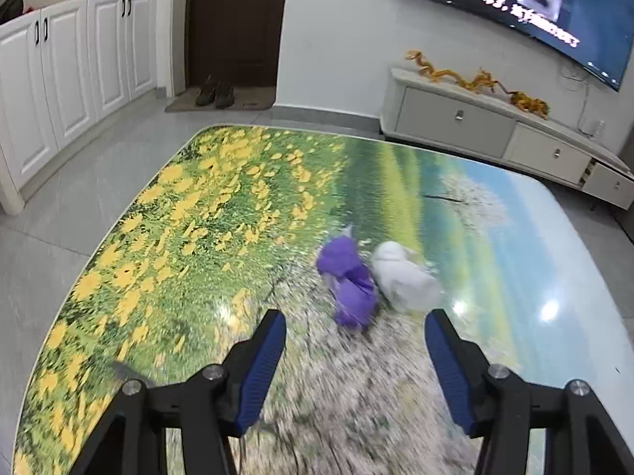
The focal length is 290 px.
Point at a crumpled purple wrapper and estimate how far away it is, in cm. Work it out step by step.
Position in the image: (348, 280)
Edges: (329, 289), (371, 274)
Size in pixels = sqrt((371 - 329)**2 + (289 - 274)**2) = 45 px
Real size ~ 3.2 cm
Depth = focal length * real size / size in pixels = 290 * 3.2 / 45 = 20.6 cm
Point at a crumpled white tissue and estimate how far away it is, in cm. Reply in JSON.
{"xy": [405, 275], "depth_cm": 20.9}
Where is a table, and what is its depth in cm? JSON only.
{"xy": [178, 220], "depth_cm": 25.0}
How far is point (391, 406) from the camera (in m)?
0.16
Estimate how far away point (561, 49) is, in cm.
106.0
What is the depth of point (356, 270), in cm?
20.4
